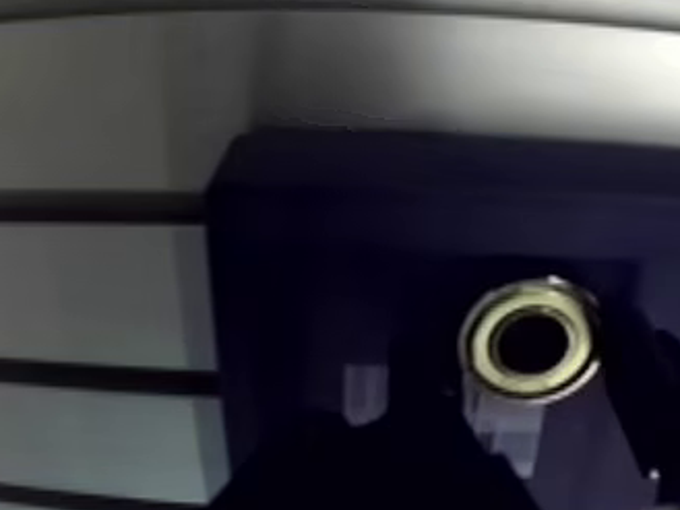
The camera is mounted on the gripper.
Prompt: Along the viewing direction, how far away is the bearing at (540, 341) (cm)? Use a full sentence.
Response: The bearing at (540, 341) has a depth from the camera of 17.6 cm.

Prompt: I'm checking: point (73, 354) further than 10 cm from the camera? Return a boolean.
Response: True

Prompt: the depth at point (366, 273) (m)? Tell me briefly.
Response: The distance from the camera to point (366, 273) is 0.177 m.

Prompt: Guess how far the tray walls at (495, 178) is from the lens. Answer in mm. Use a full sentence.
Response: The camera sees the tray walls at (495, 178) at a depth of 148 mm.

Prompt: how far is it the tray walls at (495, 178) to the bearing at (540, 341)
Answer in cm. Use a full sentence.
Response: Measured point to point, the tray walls at (495, 178) and the bearing at (540, 341) are 4.7 cm apart.

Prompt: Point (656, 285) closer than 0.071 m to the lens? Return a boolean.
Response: False

